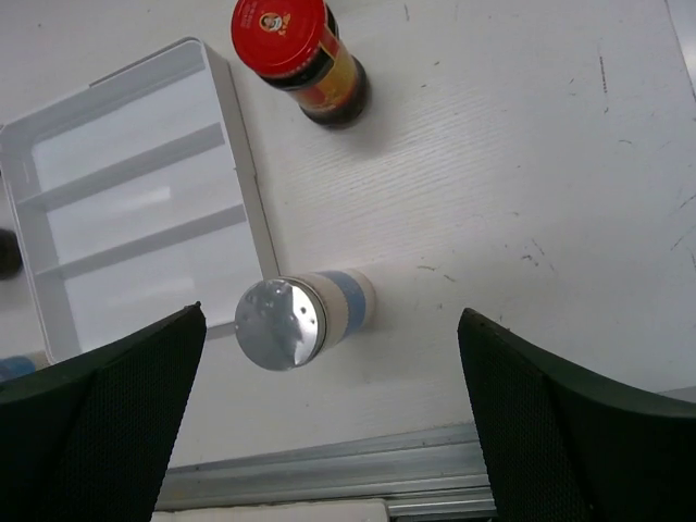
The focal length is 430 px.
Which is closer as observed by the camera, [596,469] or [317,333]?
[596,469]

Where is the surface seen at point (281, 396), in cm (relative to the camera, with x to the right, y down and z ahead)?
(-6.7, 12.8, 42.4)

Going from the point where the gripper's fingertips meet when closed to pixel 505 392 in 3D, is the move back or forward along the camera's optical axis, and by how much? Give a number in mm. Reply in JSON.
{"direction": "back", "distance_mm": 45}

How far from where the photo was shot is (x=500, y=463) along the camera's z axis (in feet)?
0.352

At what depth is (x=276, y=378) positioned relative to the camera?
424mm

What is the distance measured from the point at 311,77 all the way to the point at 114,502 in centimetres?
26.8

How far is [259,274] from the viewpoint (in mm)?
423

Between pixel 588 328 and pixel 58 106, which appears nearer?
pixel 588 328

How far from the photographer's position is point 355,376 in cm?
40.2

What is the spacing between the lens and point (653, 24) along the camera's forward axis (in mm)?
328

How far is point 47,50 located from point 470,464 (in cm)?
64.1

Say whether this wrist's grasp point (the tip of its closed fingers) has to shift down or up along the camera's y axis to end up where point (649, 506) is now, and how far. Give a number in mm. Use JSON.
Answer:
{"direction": "down", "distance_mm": 17}

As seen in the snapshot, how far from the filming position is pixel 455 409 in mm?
378

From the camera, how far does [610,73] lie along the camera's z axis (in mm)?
337

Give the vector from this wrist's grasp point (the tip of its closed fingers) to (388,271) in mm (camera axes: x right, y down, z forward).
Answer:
(43, -13, 241)

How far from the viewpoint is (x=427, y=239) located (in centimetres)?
38.0

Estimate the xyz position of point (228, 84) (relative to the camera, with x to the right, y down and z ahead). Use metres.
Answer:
(-0.118, -0.181, 0.418)

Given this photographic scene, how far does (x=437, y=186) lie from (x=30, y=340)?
0.510m

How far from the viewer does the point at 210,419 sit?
1.466 feet

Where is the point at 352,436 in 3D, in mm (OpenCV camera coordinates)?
(4, 161, 405)

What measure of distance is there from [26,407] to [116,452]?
3.1 cm

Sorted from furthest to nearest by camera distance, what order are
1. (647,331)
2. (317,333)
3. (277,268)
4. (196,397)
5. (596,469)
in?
(196,397) > (277,268) > (647,331) > (317,333) > (596,469)

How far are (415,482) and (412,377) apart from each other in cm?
10.0

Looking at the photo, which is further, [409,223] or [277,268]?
[277,268]

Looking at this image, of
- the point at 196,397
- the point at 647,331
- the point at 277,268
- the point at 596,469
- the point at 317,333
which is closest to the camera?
the point at 596,469

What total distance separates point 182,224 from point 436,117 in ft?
0.875

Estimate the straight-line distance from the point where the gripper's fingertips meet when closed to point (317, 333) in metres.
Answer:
0.104
